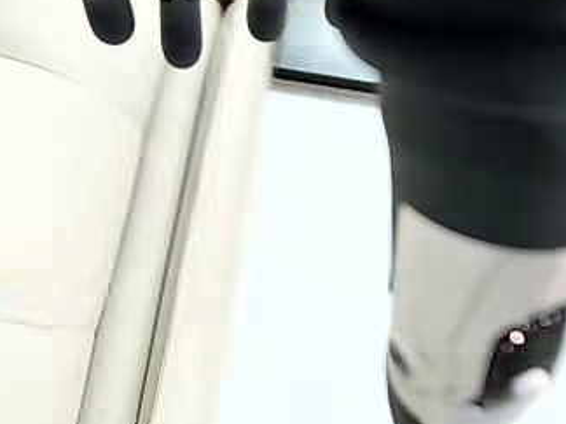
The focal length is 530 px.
> Check whether the distance from the camera to the point at (406, 342) exceeds 20 cm.
A. No B. Yes
A
> Depth to the point at (299, 318), please.
A. 20.4 cm B. 71.5 cm C. 38.2 cm
B
> Tell me the distance between the camera and the point at (27, 311).
A. 62.8 cm B. 43.1 cm
B
